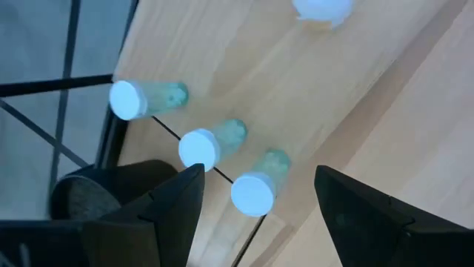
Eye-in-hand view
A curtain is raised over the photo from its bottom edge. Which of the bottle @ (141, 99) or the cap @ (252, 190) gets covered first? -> The cap
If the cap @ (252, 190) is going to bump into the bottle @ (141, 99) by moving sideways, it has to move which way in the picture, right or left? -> Left
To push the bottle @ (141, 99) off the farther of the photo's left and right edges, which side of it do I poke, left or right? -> Left
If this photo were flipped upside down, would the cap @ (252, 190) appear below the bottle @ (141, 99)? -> No
